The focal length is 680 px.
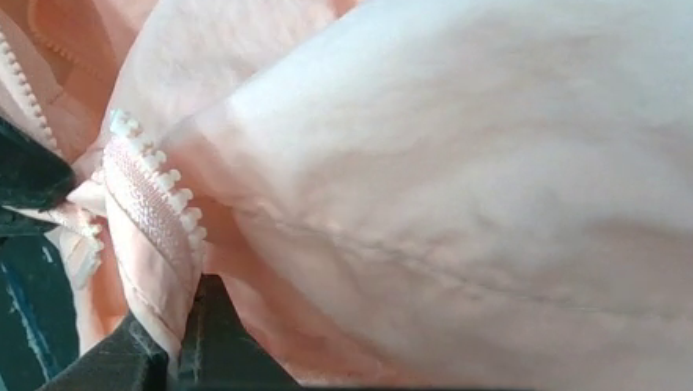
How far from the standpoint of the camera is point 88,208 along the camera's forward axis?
5.93 inches

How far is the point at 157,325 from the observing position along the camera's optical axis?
0.104m

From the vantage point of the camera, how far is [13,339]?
398mm

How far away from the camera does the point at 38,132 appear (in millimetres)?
162

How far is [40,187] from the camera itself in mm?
144

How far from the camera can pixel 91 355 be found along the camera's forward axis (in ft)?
0.303

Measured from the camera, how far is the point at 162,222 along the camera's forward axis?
0.364 feet

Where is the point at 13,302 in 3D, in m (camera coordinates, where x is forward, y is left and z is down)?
(0.395, 0.207, 0.067)

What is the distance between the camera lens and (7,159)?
0.481ft

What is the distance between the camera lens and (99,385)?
8.0cm

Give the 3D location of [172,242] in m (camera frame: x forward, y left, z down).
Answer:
(0.113, 0.030, 0.008)

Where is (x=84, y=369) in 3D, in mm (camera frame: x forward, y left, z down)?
(87, 35, 24)
